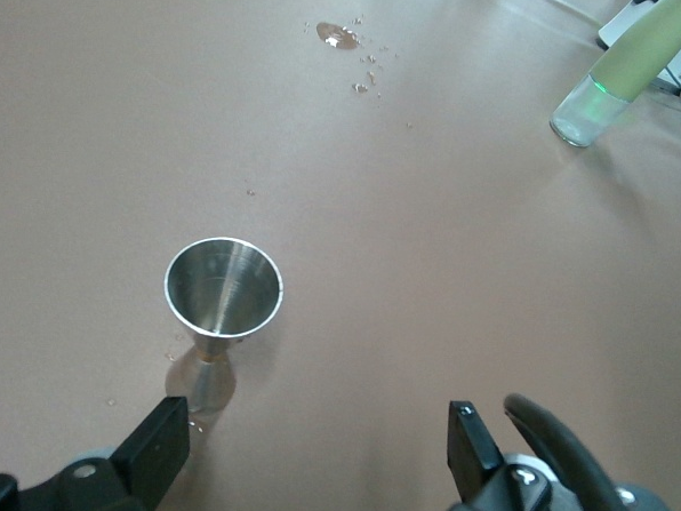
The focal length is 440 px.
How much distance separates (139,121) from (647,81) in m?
0.612

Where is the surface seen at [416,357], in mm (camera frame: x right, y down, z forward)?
(58, 77, 335)

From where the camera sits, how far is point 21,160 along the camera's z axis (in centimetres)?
31.8

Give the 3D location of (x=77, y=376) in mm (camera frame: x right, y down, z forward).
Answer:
(-149, 68, 250)

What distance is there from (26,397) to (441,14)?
0.805 m

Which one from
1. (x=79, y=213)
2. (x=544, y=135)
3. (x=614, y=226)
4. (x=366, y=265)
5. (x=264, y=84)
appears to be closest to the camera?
(x=79, y=213)

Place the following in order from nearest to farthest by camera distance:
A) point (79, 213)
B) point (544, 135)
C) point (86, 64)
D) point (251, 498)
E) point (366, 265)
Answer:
point (251, 498)
point (79, 213)
point (366, 265)
point (86, 64)
point (544, 135)

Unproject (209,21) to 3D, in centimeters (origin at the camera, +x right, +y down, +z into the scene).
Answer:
(-15.0, -26.9, 50.6)

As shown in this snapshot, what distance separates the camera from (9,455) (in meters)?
0.220

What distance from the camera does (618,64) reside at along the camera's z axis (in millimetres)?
562

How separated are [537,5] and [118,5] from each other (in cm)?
93.8

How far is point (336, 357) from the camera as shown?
0.312 meters

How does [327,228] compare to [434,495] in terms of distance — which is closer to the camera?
[434,495]

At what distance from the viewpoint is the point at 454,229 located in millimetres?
438

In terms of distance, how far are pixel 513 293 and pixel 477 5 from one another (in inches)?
27.58

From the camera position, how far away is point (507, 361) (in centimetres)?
36.2

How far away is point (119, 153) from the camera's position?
0.352 meters

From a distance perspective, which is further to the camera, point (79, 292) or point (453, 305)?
point (453, 305)

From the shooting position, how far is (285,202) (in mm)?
382

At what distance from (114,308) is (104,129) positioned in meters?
0.166

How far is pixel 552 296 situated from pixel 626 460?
0.149 meters

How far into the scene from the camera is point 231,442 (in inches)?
10.12

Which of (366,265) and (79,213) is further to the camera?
(366,265)
